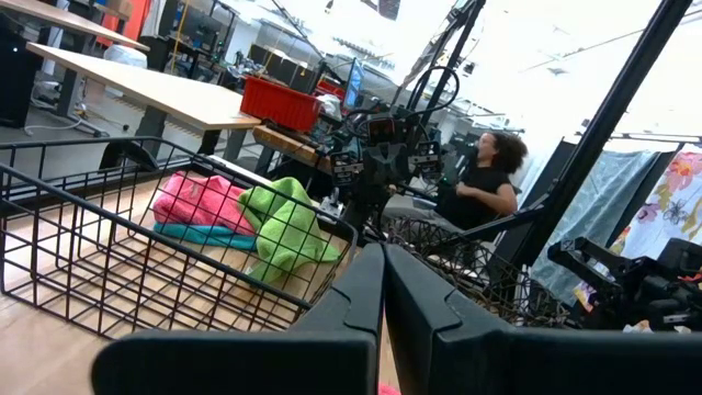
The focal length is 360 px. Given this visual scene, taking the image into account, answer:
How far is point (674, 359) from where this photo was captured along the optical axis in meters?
0.035

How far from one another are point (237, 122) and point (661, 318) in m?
1.653

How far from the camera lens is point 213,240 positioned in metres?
0.523

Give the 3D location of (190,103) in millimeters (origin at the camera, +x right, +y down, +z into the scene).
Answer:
(-762, -453, 1649)

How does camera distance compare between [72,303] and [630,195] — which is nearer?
[72,303]

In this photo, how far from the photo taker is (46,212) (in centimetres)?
42.0

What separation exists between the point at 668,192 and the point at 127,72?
325.6 centimetres

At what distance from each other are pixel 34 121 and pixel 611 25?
5547 mm

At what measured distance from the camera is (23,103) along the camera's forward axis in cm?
267.0

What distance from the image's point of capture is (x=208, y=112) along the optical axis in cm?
164.7

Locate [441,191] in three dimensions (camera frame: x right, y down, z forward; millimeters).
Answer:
(547, -57, 2212)

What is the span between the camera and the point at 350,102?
11.548ft

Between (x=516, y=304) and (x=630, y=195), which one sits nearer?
(x=516, y=304)

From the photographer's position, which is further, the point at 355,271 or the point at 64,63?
the point at 64,63

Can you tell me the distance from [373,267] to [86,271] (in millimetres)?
395

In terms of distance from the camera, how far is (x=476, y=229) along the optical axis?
0.769m

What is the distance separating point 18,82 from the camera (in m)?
2.608

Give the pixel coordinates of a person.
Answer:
[477,187]
